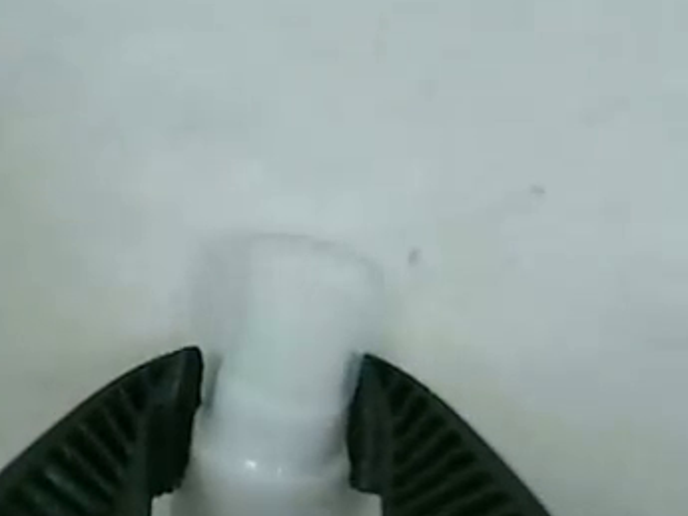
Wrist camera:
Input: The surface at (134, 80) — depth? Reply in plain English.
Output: From the lens, the surface at (134, 80) is about 13.7 cm away.
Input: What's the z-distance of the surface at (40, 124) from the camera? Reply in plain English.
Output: The range from the camera to the surface at (40, 124) is 14.1 cm.
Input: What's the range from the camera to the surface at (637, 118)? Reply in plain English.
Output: The surface at (637, 118) sits 13.2 cm from the camera.
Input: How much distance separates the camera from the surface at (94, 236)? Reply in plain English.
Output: The camera is separated from the surface at (94, 236) by 14.6 cm.
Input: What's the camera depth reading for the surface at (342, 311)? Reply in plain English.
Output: From the lens, the surface at (342, 311) is about 13.7 cm away.
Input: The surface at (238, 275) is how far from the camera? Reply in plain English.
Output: The distance between the camera and the surface at (238, 275) comes out to 14.4 cm.
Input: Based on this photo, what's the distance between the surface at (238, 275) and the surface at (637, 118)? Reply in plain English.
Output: distance from the surface at (238, 275) to the surface at (637, 118) is roughly 6.3 cm
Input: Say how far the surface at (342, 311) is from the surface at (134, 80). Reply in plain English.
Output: The actual distance between the surface at (342, 311) and the surface at (134, 80) is close to 4.8 cm.
